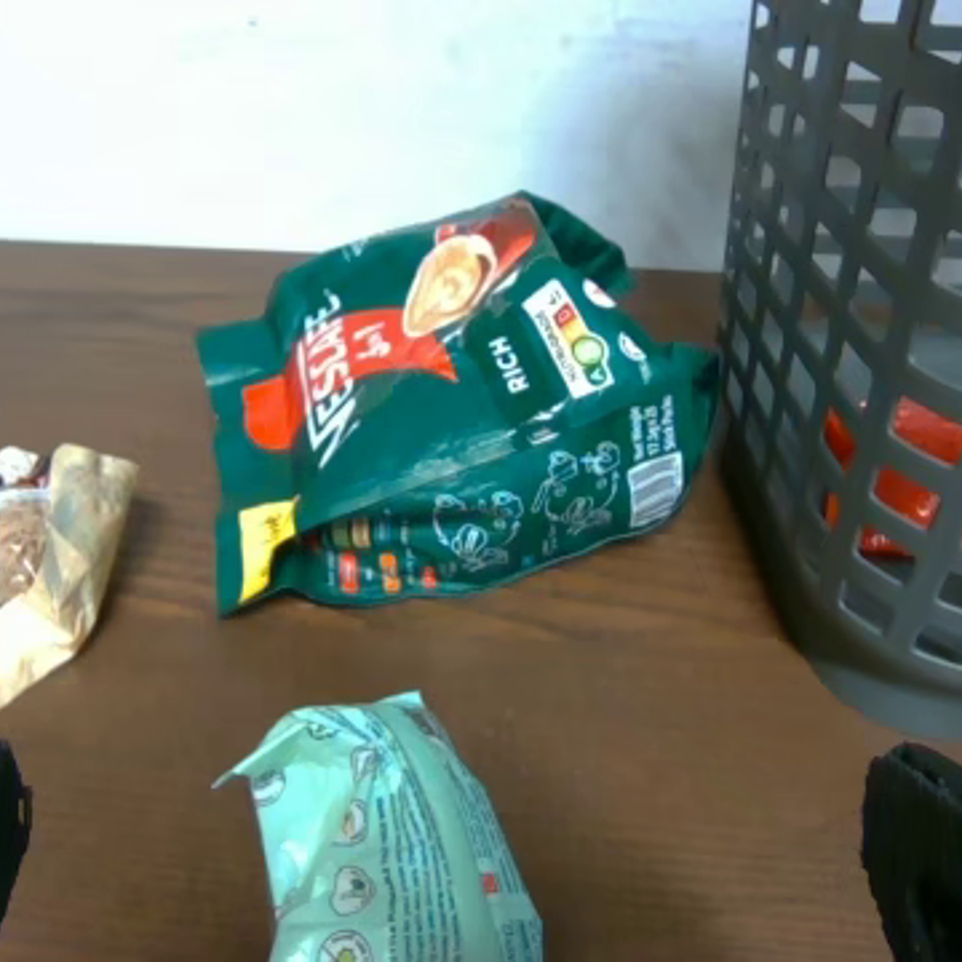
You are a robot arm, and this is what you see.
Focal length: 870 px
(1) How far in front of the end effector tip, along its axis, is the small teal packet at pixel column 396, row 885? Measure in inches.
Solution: Approx. 2.7 in.
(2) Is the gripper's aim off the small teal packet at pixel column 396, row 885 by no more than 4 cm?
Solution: No
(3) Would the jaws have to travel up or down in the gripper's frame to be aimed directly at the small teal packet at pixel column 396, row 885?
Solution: Down.
